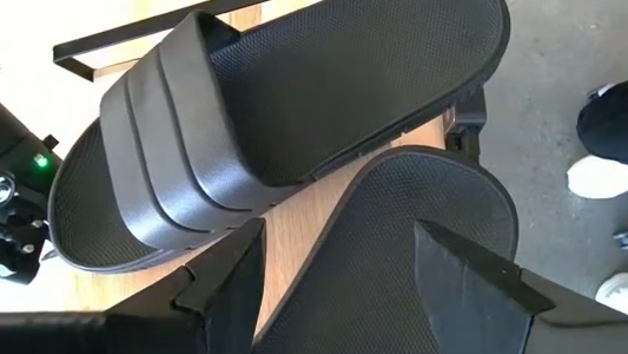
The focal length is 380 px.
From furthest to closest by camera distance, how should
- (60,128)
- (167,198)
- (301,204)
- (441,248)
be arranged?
(60,128) > (301,204) > (167,198) > (441,248)

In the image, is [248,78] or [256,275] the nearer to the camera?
[256,275]

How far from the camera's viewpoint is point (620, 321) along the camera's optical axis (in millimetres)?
45

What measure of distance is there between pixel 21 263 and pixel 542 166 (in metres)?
1.146

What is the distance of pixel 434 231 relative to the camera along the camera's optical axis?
3.79 inches

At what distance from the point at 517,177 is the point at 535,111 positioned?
0.201m

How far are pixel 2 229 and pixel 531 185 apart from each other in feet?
3.698

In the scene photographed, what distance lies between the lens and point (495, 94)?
1.113 m

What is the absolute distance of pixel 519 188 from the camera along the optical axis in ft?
3.438

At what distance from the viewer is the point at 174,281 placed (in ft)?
0.224

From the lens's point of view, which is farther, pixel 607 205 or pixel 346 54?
pixel 607 205

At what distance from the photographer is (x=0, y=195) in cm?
26.9

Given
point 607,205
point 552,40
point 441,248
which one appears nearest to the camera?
point 441,248

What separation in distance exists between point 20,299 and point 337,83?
43.2 centimetres

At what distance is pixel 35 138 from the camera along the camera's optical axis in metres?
0.299

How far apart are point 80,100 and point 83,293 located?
0.740ft

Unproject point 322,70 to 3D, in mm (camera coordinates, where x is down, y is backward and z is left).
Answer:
(-64, -229, -5)

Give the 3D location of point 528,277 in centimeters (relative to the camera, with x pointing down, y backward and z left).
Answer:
(1.9, -7.2, -4.0)

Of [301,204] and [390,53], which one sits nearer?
[390,53]

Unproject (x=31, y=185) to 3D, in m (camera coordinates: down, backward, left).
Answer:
(0.007, -0.287, 0.216)

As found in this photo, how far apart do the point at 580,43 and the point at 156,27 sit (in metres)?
1.257

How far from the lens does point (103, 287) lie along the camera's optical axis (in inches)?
15.66

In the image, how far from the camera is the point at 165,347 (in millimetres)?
45
